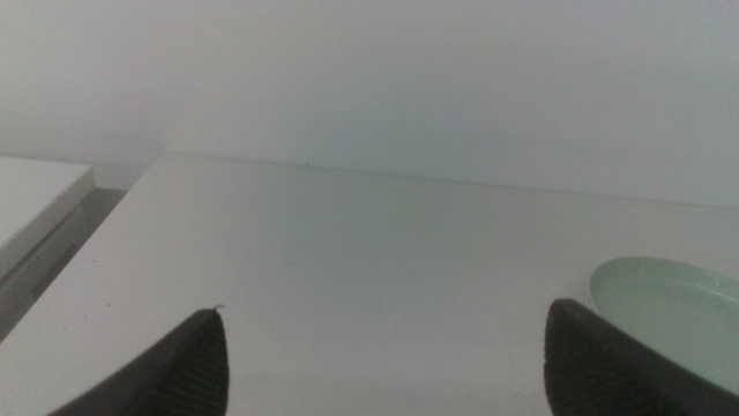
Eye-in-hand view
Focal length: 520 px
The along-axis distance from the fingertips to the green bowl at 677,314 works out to 27.7 cm.
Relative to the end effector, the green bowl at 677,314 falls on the right.
